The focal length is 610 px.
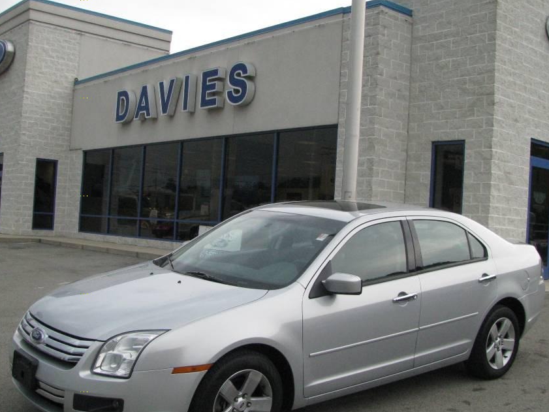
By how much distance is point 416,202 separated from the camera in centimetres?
1234

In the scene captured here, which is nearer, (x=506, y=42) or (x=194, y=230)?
(x=506, y=42)

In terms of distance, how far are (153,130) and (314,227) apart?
1408cm

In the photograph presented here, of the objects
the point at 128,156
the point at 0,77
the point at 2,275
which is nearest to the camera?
the point at 2,275

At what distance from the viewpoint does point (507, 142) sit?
1159 centimetres

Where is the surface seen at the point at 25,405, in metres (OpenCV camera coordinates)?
(-1.80, 1.44, 4.43)

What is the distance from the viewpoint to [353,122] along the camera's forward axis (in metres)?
9.05

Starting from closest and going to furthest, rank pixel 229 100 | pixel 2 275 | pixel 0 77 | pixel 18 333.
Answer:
pixel 18 333, pixel 2 275, pixel 229 100, pixel 0 77

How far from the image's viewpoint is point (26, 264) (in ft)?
44.2

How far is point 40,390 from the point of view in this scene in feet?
12.0

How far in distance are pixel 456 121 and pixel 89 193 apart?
43.9 ft

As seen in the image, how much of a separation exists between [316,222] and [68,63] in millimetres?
19465

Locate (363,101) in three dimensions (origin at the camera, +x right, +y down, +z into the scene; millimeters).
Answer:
(1790, -2089, 12312)

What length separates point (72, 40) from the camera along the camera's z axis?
866 inches

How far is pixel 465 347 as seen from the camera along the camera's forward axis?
17.0ft

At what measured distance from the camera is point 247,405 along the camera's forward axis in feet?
12.3

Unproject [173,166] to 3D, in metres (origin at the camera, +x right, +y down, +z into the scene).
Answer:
(-2.86, -1.12, 17.45)

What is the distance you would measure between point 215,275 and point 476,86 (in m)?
8.76

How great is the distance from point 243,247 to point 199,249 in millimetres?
482

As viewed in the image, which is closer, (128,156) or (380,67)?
(380,67)

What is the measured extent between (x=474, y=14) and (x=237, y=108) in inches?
236

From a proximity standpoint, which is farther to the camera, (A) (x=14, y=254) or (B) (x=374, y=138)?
(A) (x=14, y=254)

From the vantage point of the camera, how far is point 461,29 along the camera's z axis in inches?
470
